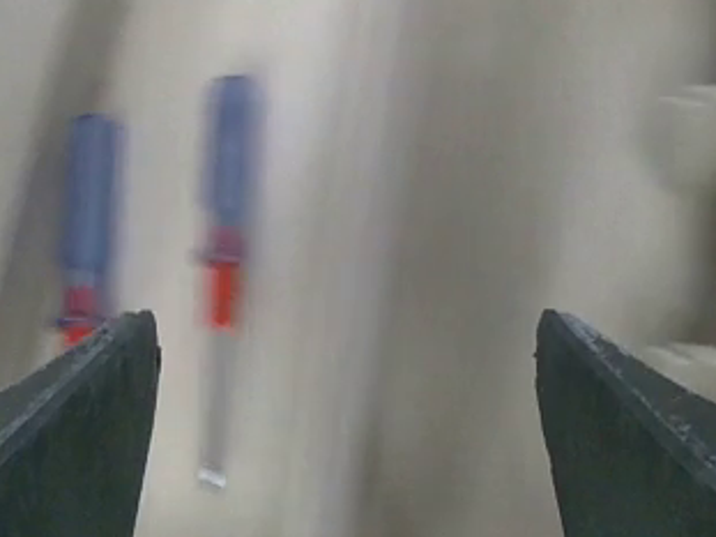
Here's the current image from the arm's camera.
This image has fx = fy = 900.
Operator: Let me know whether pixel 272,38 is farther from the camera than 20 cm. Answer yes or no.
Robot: yes
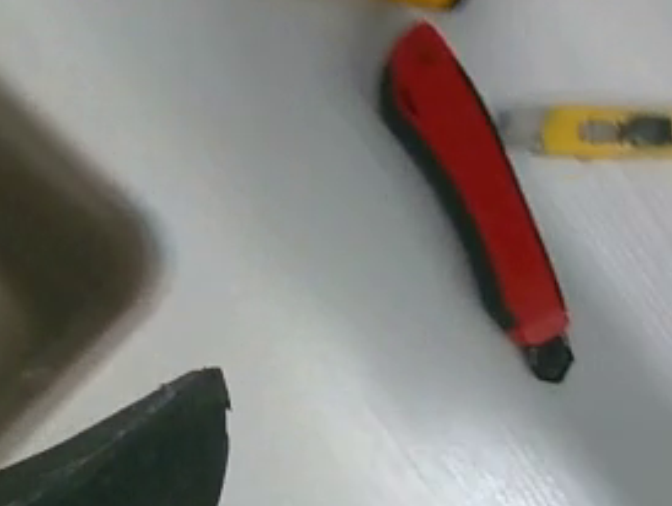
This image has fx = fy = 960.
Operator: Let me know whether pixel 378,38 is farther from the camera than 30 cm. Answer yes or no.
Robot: yes
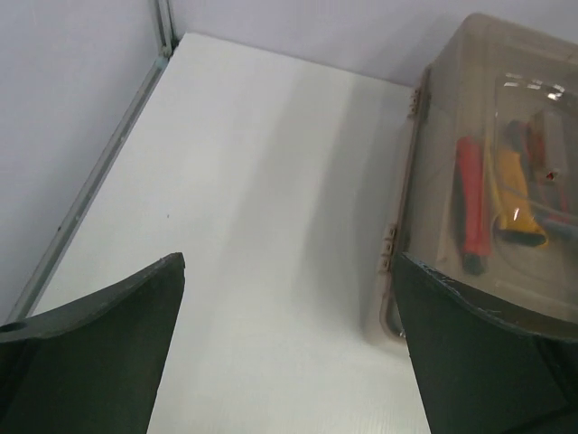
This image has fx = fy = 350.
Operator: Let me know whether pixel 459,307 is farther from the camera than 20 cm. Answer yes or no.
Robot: no
